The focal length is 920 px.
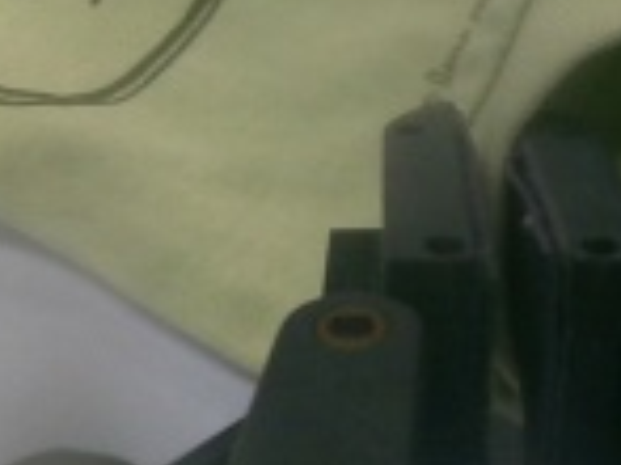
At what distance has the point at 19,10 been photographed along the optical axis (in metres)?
0.142

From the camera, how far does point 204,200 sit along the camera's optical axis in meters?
0.125

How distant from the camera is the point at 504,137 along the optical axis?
94 mm

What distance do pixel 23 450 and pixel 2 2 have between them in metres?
0.068

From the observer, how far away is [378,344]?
0.068 m

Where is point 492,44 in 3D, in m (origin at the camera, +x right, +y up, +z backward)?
(0.022, 0.023, -0.110)

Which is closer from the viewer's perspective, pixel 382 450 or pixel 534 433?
pixel 382 450

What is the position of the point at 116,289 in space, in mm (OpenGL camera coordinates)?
(-25, -7, -126)

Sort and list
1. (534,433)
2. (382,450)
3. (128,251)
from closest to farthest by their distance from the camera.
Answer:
(382,450) < (534,433) < (128,251)

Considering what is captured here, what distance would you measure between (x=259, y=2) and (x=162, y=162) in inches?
1.25

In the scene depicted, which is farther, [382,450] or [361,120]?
[361,120]

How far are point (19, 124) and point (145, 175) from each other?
19 mm

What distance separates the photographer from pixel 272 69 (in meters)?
0.136

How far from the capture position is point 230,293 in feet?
0.397

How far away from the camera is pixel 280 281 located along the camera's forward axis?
0.118 metres

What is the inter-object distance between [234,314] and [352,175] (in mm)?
24

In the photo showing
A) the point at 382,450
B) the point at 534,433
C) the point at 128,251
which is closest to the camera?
the point at 382,450

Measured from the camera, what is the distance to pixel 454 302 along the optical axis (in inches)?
2.90

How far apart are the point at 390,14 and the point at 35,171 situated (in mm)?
55

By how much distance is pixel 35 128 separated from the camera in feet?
0.423

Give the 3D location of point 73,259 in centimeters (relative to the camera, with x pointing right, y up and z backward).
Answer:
(-3.1, -0.3, -12.8)

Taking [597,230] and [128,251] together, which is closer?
[597,230]
